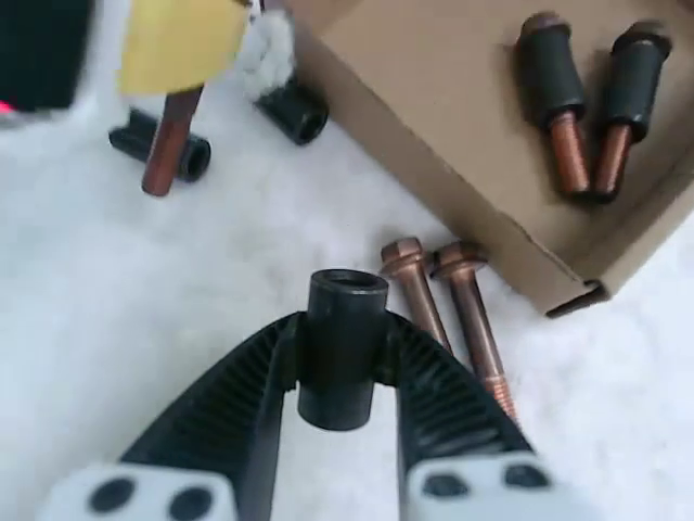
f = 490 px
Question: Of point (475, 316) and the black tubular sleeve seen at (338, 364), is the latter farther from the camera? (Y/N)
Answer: N

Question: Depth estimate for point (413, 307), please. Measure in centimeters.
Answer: 17 cm

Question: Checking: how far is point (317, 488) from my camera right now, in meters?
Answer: 0.16 m

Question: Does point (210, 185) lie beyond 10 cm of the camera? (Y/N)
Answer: Y

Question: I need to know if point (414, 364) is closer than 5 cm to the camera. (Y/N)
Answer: N

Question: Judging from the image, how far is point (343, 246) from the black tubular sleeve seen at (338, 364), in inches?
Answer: 3 in

